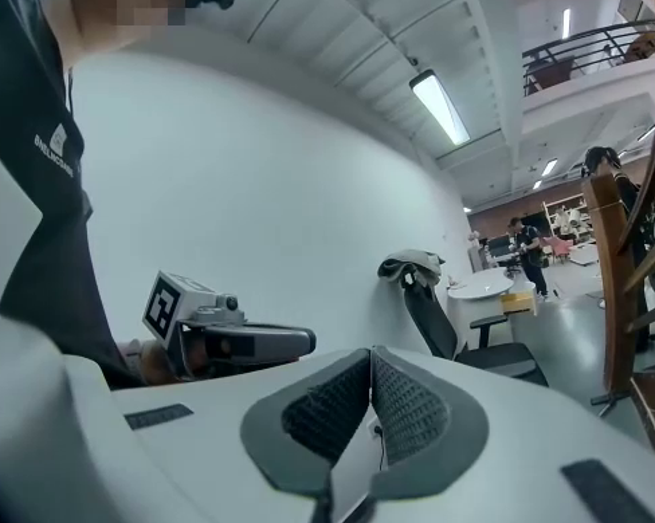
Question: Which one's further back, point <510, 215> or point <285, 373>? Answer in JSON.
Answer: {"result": "point <510, 215>"}

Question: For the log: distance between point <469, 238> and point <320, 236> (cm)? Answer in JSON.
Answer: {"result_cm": 298.2}

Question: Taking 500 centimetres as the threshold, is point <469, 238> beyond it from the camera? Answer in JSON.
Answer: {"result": false}

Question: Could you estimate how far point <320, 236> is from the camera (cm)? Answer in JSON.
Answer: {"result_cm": 96.3}

